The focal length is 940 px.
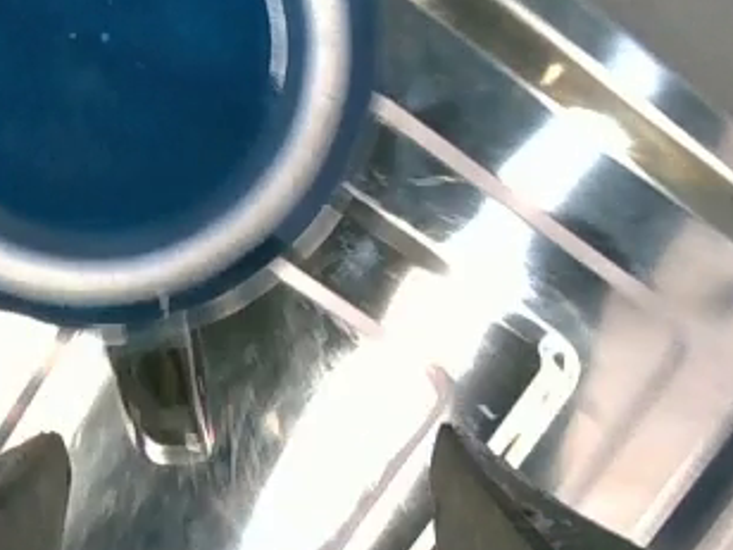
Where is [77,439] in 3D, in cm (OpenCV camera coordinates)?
(-6.9, 3.9, 21.4)

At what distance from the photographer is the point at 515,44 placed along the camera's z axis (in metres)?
0.219

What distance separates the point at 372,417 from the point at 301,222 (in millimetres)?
103

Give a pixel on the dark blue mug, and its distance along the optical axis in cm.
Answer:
(84, 22), 12.4 cm

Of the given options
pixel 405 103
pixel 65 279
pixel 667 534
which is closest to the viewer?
pixel 65 279

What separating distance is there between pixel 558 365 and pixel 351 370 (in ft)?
0.170

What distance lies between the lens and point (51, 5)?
0.402 ft

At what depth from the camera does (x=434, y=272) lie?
0.226 meters

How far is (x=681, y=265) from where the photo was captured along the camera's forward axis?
237mm

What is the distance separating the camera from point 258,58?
0.129m

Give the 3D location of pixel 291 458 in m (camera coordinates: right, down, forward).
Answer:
(-0.019, 0.045, 0.225)

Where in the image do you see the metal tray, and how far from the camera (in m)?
[655,296], 0.237 m

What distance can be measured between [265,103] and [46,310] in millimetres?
42

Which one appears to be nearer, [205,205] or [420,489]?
[205,205]

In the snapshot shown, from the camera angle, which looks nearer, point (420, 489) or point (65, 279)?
point (65, 279)

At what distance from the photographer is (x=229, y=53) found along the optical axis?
0.419ft

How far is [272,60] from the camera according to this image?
129 mm

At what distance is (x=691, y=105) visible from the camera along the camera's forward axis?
230 mm

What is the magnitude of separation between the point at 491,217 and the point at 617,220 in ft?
0.103
